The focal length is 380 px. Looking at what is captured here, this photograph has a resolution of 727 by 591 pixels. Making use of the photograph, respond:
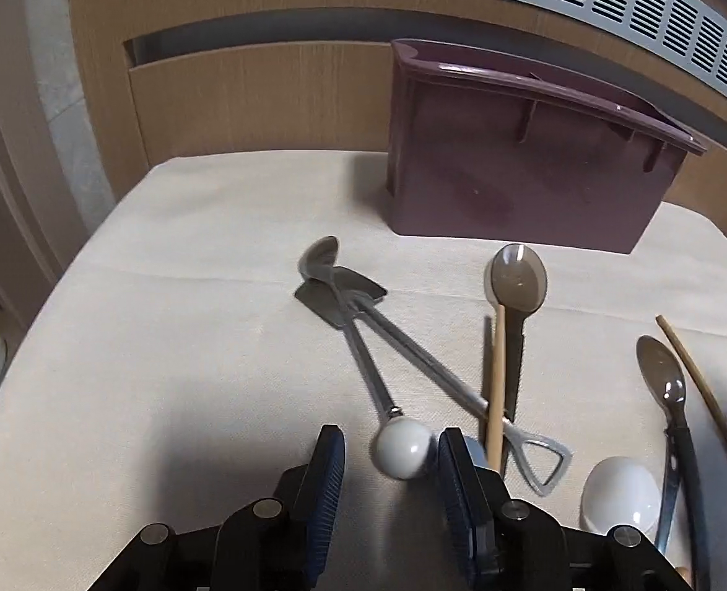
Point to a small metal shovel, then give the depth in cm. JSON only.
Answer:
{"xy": [438, 375], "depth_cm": 15.7}

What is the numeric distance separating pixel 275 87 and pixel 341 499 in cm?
29.7

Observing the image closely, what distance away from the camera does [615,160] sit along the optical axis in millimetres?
173

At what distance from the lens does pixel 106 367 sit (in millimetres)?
151

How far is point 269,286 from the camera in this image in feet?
0.622

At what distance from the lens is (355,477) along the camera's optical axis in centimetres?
12.6

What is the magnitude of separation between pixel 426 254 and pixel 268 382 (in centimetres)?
11.3

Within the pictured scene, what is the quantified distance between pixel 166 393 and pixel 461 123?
0.595ft

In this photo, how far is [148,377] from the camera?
149 millimetres

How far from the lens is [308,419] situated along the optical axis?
14.1 cm

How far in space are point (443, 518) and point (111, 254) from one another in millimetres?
233

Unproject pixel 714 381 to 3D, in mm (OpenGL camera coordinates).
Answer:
(214, -46, -153)

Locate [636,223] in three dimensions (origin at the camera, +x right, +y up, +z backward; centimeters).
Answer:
(18.3, 5.4, -20.6)

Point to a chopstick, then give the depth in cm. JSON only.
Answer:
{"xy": [496, 375], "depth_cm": 15.2}

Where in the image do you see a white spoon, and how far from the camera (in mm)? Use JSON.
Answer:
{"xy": [620, 496], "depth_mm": 112}

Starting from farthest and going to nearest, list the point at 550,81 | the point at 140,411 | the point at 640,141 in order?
the point at 550,81
the point at 640,141
the point at 140,411

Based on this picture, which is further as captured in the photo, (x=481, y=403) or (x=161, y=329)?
(x=161, y=329)

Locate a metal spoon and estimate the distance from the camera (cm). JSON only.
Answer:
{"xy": [354, 344], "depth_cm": 16.7}

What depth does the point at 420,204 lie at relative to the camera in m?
0.206

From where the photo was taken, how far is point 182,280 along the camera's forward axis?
19.1cm

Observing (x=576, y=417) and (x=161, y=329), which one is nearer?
(x=576, y=417)

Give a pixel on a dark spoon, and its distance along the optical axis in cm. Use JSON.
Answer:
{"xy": [518, 285], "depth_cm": 18.9}
